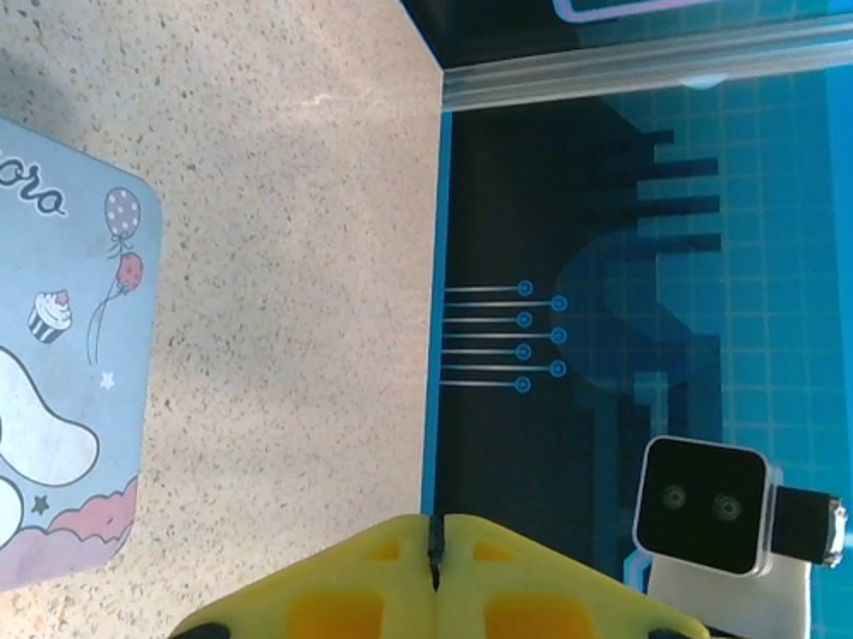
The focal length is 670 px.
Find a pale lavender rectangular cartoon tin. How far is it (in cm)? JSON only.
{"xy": [19, 242], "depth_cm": 18.5}
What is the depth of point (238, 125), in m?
0.408
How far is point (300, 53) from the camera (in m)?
0.479
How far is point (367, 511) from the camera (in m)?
0.570
